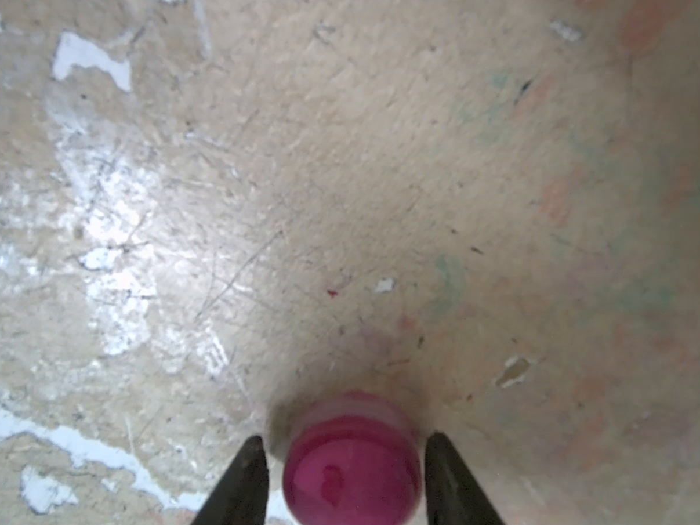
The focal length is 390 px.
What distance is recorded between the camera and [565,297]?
0.300 feet

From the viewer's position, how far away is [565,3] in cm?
7.2

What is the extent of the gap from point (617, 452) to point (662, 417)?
0.014m

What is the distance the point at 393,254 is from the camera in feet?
0.290

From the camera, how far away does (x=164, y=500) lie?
0.365 ft

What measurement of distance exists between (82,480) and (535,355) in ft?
0.406

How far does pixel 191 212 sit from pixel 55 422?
67 mm

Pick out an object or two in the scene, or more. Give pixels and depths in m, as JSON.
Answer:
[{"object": "pink lid", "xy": [352, 484], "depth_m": 0.090}, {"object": "table", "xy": [391, 129], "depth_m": 0.080}]

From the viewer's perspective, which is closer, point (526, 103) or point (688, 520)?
point (526, 103)

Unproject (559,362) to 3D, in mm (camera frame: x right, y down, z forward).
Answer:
(51, 22, 97)

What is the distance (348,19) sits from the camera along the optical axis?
0.073 metres

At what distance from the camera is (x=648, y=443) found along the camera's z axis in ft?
0.343

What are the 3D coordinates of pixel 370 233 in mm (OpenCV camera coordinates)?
(5, -6, 87)

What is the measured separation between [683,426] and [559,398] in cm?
3.3

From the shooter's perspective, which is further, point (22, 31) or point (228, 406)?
point (228, 406)

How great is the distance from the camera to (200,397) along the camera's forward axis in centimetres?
10.0

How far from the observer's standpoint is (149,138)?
0.080 metres

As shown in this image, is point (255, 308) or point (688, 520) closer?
point (255, 308)
